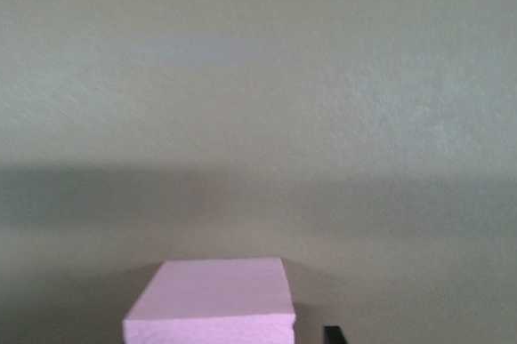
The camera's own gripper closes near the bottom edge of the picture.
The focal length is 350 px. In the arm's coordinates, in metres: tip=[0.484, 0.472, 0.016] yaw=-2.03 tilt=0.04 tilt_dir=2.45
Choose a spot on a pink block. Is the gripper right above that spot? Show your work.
Pink block: pixel (210, 338)
Spot straight below the gripper: (238, 335)
Gap right in the picture: about -0.006 m
Gap up in the picture: about 0.025 m
Picture right, in the arm's axes = (cos(yaw), sin(yaw)) = (cos(-2.03), sin(-2.03)) = (-0.443, -0.896)
Picture up, in the arm's axes = (-sin(yaw), cos(yaw)) = (0.896, -0.443)
Move = gap right * picture right + gap up * picture up = -0.006 * (-0.443, -0.896) + 0.025 * (0.896, -0.443) = (0.025, -0.006) m
Target = tip + move = (0.484, 0.472) + (0.025, -0.006) = (0.509, 0.466) m
Distance to move = sqrt(0.025^2 + (-0.006)^2) = 0.026 m
Lined up (within 0.02 m)? 0.026 >= 0.02, so no
